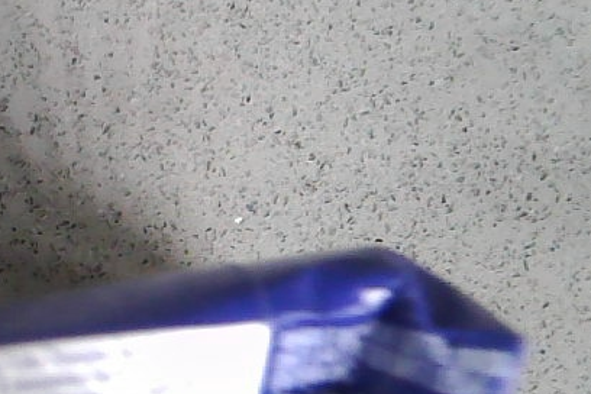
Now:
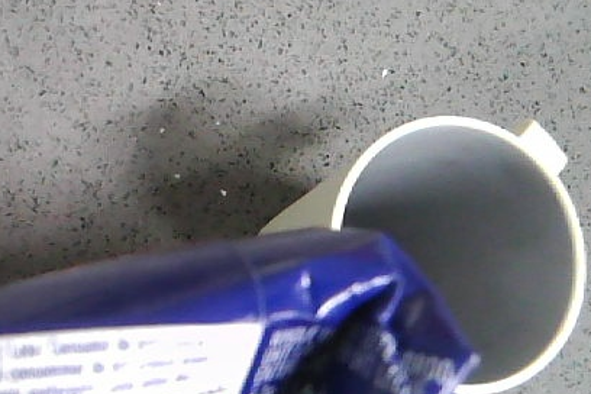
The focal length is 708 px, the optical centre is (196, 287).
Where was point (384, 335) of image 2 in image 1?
moved
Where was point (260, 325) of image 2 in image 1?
moved
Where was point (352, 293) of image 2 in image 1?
moved
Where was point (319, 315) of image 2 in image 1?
moved
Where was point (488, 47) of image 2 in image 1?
out of view
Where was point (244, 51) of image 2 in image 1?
out of view
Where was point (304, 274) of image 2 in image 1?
moved
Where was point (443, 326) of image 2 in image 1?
on the gripper
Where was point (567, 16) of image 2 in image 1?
out of view
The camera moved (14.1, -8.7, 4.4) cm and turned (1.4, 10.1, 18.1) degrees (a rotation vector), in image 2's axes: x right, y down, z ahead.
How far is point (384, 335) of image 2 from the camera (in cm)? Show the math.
Match in image 1: it moved, so can't triangulate
Estimated depth ≈ 7.2 cm
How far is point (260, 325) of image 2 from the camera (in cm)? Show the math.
Match in image 1: it moved, so can't triangulate
Estimated depth ≈ 7.0 cm
